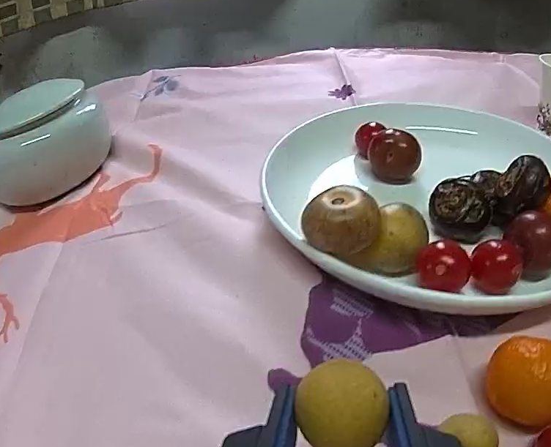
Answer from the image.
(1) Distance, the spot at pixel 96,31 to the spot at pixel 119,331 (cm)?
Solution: 92.2
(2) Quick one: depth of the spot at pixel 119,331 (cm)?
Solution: 24.7
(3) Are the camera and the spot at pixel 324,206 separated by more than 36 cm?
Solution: nope
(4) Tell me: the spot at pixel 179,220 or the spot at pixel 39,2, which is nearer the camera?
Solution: spot at pixel 179,220
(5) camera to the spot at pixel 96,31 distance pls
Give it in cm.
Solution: 93.2
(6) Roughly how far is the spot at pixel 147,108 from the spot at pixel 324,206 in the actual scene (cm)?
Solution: 34.2
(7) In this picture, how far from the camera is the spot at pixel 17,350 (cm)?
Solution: 24.0
